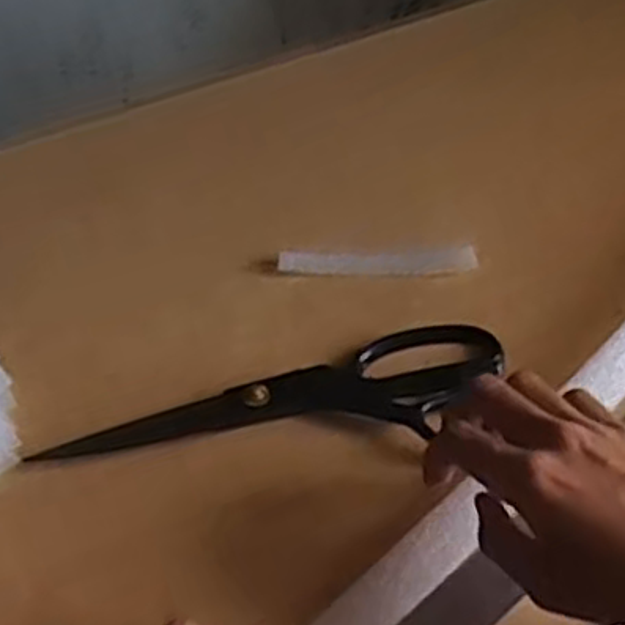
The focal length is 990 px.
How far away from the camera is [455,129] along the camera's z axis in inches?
24.78

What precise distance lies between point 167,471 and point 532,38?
1.283 feet

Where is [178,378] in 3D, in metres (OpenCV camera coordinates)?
(-0.072, 0.036, 0.535)

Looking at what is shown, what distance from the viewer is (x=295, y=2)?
143.6cm

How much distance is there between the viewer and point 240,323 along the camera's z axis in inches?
21.81

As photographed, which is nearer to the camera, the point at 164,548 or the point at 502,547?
the point at 502,547

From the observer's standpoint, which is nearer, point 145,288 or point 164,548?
point 164,548

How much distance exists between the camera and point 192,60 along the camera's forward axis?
1.42 m

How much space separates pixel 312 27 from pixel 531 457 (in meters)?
1.20

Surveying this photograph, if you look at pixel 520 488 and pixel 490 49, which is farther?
pixel 490 49

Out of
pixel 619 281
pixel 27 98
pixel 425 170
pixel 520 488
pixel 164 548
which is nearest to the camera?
pixel 520 488

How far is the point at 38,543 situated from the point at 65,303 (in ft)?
0.50

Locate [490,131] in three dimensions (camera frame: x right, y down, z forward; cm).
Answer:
(11.4, -11.6, 62.9)

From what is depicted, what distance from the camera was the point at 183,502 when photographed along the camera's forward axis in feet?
1.58

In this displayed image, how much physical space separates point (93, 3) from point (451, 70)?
0.78m

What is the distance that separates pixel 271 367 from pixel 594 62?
32.0 cm

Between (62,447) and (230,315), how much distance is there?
11.6 centimetres

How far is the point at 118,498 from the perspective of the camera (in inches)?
19.11

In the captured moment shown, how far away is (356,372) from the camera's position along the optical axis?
20.60 inches

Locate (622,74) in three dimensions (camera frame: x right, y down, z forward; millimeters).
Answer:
(208, -160, 657)

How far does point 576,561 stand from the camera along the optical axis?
375 mm

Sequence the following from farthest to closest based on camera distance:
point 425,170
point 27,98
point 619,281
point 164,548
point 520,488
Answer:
point 27,98 → point 425,170 → point 619,281 → point 164,548 → point 520,488

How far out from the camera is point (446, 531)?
0.46m
